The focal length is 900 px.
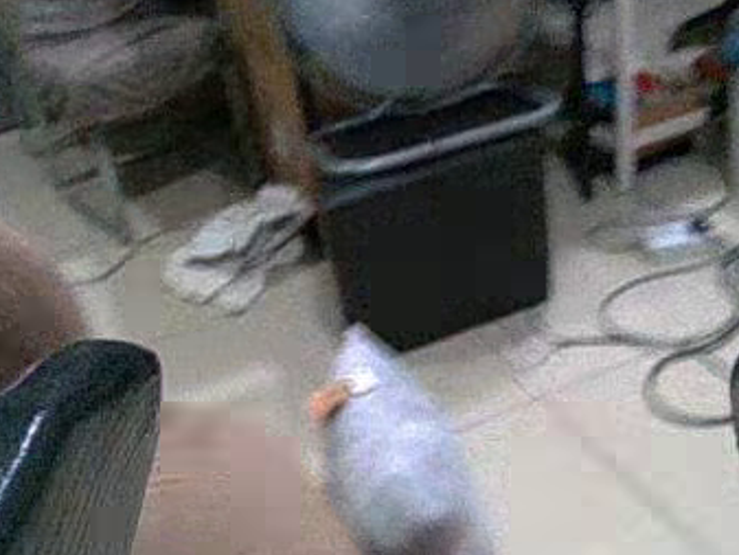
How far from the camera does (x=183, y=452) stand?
77.3 cm

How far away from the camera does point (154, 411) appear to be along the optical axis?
107 millimetres

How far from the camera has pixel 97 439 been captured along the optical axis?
0.081 m

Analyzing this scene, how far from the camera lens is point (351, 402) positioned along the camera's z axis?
31.14 inches

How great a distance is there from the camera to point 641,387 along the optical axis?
1.302 m

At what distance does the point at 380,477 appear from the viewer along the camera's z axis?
712 mm

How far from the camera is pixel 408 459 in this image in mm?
717

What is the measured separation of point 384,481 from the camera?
0.706 metres

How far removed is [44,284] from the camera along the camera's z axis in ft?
2.715
